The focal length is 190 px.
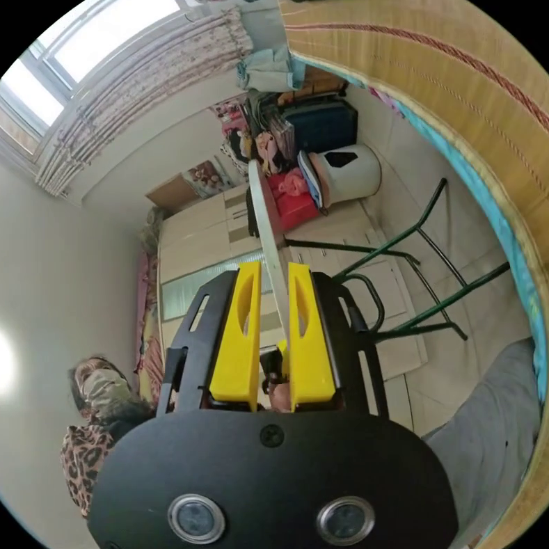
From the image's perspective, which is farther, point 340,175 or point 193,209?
point 193,209

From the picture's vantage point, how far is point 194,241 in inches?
83.59

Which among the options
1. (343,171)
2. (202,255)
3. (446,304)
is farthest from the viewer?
(202,255)

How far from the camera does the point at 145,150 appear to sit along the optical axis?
1.57 metres

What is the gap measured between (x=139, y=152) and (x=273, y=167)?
4.745 feet

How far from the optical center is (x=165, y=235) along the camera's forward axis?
7.534 feet

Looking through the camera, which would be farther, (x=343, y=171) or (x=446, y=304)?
(x=343, y=171)

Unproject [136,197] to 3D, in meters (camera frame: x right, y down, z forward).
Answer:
(-1.780, -1.037, 2.077)

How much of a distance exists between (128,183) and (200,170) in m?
0.92

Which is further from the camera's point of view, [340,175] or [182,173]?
[182,173]

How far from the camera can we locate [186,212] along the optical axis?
2321mm

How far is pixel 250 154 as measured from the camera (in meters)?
1.54

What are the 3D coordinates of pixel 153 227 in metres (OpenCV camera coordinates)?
(-1.577, -0.635, 2.247)

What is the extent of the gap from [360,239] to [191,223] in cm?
189.3

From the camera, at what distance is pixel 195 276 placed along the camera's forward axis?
1969mm

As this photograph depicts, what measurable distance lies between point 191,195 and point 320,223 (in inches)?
70.00

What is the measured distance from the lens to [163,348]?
69.71 inches

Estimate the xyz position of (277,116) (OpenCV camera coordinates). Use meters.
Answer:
(0.022, -1.210, 1.228)

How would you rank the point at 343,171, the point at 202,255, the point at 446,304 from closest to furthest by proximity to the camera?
the point at 446,304 < the point at 343,171 < the point at 202,255

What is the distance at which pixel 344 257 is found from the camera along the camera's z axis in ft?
5.14

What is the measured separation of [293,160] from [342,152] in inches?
15.79

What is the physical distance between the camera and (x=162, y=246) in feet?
7.35

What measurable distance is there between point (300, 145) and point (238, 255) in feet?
3.75
